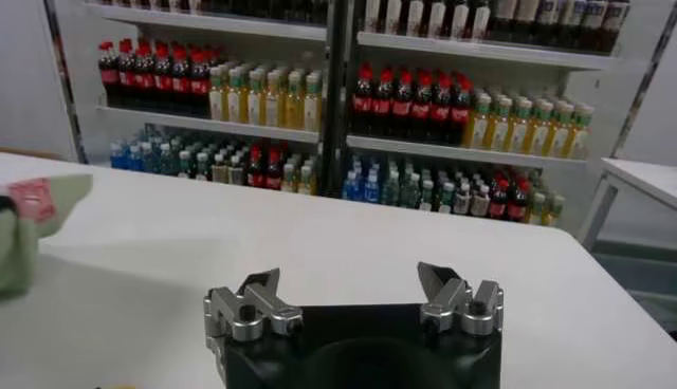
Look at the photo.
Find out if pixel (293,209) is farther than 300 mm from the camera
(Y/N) Y.
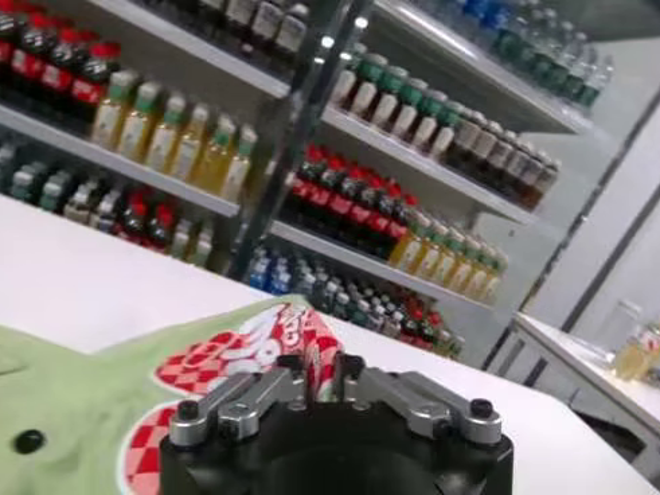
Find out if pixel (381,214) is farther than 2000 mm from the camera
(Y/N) N.
